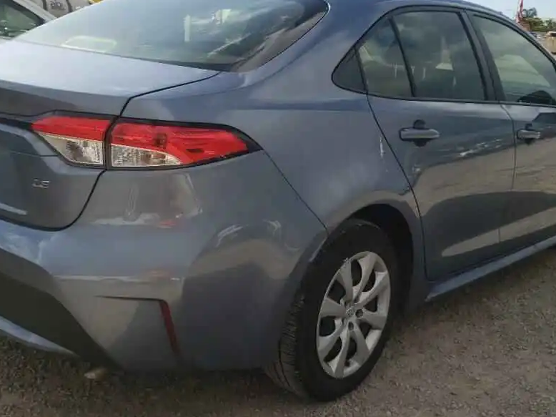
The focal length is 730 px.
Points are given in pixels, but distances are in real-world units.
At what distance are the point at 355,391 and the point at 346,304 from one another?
1.40 ft

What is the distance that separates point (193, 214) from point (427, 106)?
1313 mm

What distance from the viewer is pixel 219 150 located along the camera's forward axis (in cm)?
223

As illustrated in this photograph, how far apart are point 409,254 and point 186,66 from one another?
1.23 metres

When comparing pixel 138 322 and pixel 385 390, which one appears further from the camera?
pixel 385 390

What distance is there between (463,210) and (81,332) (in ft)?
5.94

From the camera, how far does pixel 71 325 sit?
2239 mm

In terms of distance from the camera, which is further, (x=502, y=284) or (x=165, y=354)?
(x=502, y=284)

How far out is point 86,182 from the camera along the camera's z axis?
217 cm

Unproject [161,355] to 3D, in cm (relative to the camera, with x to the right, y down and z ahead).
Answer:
(-37, 46, 231)

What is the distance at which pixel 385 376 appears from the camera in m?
3.14

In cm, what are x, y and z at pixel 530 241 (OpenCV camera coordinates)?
(137, 18, 405)

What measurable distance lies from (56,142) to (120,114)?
23cm

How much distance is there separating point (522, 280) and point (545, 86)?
45.4 inches

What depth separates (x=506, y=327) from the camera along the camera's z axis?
374 cm

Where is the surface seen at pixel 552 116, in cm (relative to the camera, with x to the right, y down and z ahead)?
(148, -50, 400)

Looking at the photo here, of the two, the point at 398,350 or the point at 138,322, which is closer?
the point at 138,322

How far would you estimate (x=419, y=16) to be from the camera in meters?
3.23

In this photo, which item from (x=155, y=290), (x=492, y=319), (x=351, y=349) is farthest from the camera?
(x=492, y=319)

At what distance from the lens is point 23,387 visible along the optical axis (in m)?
2.79

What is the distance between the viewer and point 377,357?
9.94ft

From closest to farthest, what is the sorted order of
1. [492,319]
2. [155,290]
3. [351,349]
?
[155,290] → [351,349] → [492,319]

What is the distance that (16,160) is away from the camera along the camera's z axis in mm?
2283
